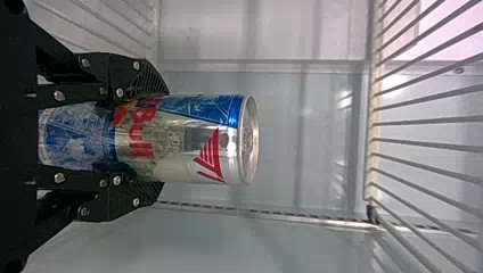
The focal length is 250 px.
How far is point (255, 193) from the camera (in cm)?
32.5
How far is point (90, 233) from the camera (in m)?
0.220
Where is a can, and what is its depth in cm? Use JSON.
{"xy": [183, 138], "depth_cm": 13.1}
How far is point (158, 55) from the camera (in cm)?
32.8
